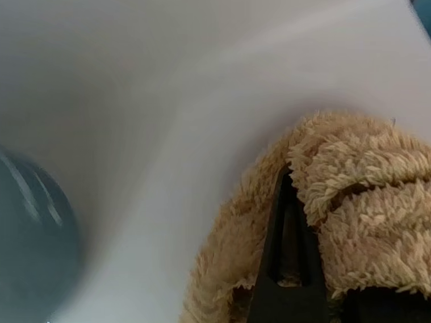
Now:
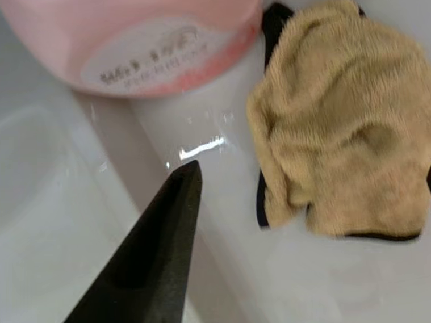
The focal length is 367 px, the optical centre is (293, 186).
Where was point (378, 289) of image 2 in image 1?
out of view
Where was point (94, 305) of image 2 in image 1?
on the gripper
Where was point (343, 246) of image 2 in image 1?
out of view
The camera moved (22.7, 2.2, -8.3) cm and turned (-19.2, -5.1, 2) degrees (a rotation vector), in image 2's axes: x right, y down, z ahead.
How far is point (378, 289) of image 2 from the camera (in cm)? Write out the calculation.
Match in image 1: out of view, so can't triangulate
Depth by eye ≈ 27.3 cm
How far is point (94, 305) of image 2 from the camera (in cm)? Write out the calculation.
Match in image 1: it moves with the camera, so can't triangulate
Depth by eye ≈ 6.8 cm
